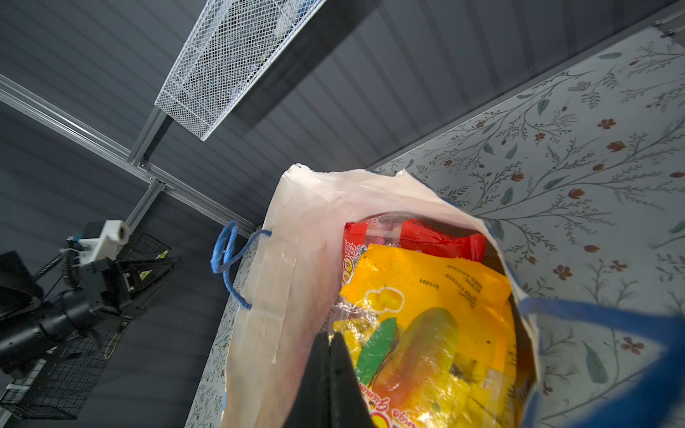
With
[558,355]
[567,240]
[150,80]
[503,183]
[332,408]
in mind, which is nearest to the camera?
[332,408]

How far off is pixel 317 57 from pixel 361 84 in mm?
105

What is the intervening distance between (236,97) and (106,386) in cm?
76.0

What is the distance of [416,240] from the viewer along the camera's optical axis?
0.870 feet

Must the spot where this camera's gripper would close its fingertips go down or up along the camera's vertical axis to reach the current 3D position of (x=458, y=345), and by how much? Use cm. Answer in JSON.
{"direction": "down", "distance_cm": 5.1}

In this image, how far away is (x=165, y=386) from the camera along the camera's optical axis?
69.9cm

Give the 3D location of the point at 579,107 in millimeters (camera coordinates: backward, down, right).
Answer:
(-367, -144, 383)

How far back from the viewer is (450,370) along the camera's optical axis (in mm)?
185

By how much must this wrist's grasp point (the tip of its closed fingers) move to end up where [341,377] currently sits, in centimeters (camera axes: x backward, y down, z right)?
(2.5, -0.5, 0.4)

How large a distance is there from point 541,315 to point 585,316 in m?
0.037

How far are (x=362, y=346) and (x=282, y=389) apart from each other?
101mm

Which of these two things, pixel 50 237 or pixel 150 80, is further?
pixel 50 237

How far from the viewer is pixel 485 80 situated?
485mm

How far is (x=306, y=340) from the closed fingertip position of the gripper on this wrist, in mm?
211

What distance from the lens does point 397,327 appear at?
0.216 meters

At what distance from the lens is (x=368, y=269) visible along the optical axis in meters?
0.249

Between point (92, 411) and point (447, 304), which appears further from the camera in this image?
point (92, 411)

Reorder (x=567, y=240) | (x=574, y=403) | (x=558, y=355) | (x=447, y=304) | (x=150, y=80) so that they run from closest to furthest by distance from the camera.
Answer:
(x=447, y=304) < (x=574, y=403) < (x=558, y=355) < (x=567, y=240) < (x=150, y=80)

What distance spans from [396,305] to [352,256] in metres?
0.106

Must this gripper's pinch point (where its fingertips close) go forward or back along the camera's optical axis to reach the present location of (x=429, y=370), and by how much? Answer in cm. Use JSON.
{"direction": "forward", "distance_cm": 9.5}

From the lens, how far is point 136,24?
0.486 metres

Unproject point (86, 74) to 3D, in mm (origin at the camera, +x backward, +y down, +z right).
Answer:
(-585, -307, -595)

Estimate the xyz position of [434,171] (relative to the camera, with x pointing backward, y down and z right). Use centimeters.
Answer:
(-50.3, -7.2, 21.8)

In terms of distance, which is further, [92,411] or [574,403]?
[92,411]

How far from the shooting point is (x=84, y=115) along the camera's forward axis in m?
0.684

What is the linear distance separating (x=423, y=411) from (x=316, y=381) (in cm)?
16.7

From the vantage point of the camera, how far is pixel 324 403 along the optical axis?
62mm
